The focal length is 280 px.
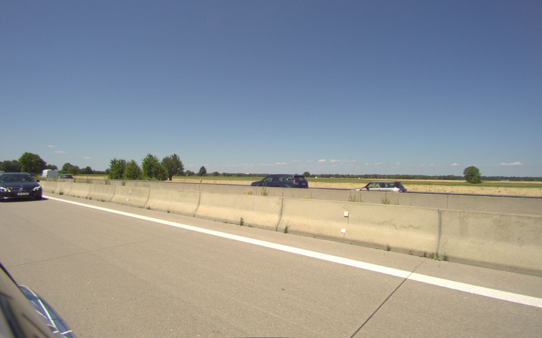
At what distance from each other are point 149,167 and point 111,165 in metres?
18.4

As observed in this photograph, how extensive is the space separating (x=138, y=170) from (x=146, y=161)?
973 centimetres

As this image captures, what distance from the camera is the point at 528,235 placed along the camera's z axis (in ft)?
13.7

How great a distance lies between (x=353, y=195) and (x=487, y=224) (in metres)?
3.95

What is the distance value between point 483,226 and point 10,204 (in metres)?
18.5

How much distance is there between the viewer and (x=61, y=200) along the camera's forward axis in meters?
15.5

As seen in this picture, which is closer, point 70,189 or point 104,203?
point 104,203

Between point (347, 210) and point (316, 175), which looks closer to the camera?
point (347, 210)

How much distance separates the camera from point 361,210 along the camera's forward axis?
5883 mm

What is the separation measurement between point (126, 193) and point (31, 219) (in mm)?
4068

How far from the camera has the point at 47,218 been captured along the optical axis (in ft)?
30.8

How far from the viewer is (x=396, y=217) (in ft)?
17.8

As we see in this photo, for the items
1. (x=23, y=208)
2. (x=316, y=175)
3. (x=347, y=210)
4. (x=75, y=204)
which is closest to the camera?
(x=347, y=210)

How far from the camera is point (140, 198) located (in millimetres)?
12099

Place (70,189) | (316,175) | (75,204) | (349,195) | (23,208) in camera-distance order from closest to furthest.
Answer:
(349,195) → (23,208) → (75,204) → (316,175) → (70,189)

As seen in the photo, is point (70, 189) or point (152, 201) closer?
point (152, 201)

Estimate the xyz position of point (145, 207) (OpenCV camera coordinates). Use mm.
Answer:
(-4951, 1577, 11468)

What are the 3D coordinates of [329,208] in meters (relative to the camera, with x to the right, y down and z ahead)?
(1.41, 0.89, 6.33)

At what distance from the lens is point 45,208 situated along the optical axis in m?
12.0

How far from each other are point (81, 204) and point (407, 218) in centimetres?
1419

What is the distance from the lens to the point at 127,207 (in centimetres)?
1222

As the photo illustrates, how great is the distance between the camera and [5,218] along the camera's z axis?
942 centimetres

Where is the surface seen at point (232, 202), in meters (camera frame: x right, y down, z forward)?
(-1.03, 0.99, 8.40)
